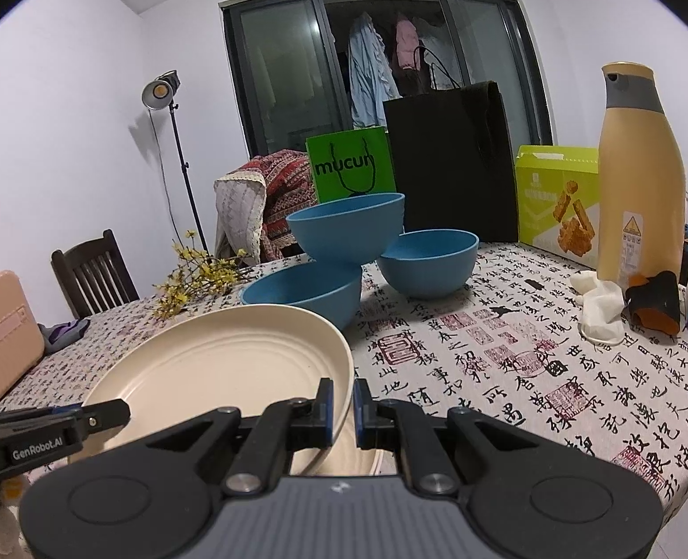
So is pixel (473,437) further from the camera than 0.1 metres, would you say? nope
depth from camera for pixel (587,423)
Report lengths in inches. ~7.4 inches
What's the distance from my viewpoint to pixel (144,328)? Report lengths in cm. ~58.3 centimetres
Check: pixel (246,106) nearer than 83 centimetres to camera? nope
